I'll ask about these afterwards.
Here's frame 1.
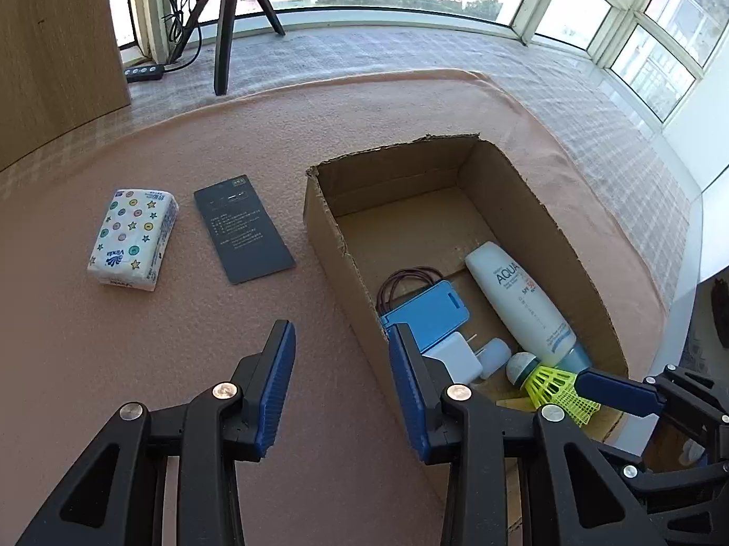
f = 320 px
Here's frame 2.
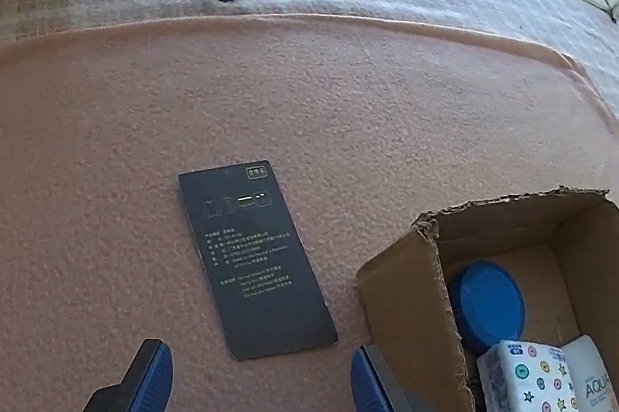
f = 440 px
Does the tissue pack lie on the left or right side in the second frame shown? right
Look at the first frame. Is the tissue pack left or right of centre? left
